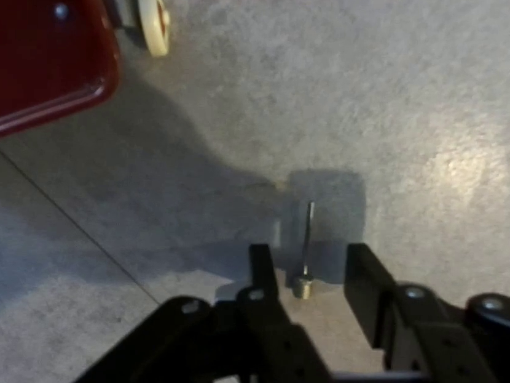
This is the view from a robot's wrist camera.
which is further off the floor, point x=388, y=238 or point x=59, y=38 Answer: point x=59, y=38
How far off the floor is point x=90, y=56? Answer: 2.7 cm
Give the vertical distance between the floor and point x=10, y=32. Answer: 2.7 cm
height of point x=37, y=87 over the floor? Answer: 2.6 cm
